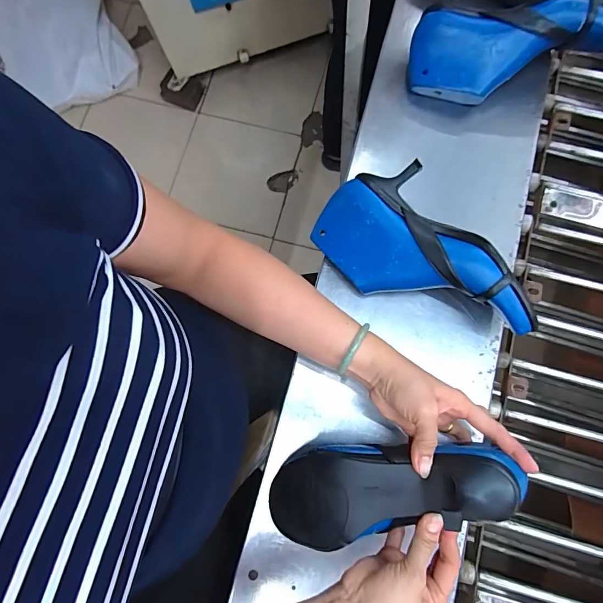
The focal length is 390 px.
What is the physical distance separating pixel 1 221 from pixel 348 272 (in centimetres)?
34.0

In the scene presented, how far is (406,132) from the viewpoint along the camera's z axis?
1.773 ft

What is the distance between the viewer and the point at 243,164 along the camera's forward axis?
4.664 feet

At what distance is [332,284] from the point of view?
503 millimetres

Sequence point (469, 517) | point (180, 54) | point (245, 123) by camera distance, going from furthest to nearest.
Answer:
point (245, 123) > point (180, 54) > point (469, 517)

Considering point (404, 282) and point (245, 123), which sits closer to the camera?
point (404, 282)

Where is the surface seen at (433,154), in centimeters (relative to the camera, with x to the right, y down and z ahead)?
(18.1, -20.0, 52.7)

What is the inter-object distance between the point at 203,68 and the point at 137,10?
1.494ft

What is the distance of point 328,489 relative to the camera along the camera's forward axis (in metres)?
0.373

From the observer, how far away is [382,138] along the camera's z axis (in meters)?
0.561

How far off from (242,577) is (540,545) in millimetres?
568

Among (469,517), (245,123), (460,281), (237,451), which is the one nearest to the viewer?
(469,517)

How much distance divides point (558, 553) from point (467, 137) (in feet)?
2.408

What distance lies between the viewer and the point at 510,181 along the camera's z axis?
1.667 ft

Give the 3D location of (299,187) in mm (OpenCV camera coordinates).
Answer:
(-1, -401, 1386)

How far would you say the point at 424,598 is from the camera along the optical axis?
1.096 feet

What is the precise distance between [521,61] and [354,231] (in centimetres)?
32.8

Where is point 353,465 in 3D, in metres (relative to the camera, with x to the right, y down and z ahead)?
(0.050, 0.153, 0.359)

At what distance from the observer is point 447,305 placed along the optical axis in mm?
486

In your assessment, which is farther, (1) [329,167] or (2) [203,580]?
(1) [329,167]

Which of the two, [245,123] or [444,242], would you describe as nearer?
[444,242]

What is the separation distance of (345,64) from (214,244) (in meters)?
0.510

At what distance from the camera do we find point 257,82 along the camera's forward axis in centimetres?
152.5
